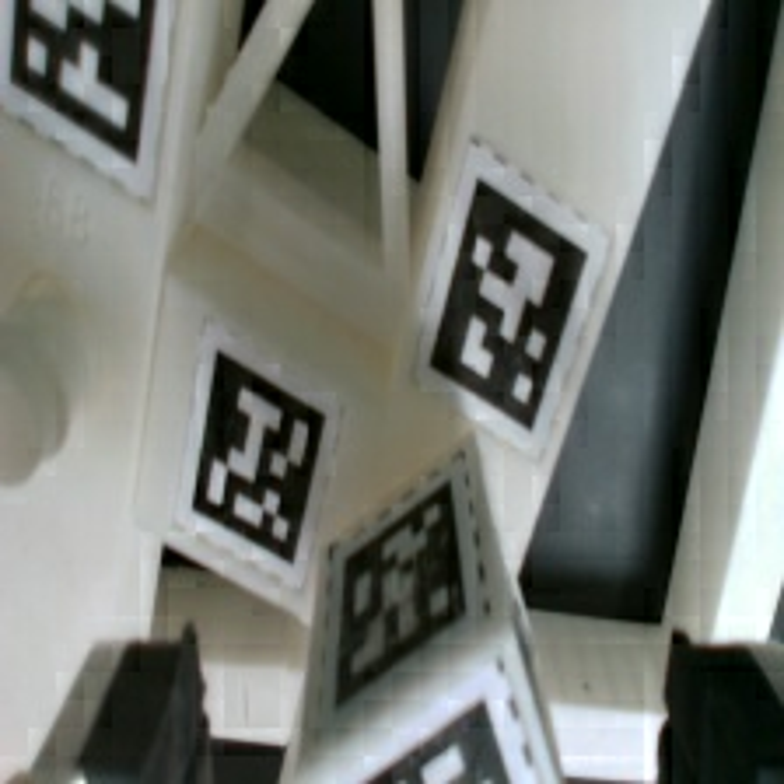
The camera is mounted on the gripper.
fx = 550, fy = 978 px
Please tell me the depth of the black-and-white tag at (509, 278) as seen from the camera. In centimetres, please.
Roughly 9.6 centimetres from the viewpoint.
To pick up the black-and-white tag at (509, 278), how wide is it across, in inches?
Maybe 1.1 inches.
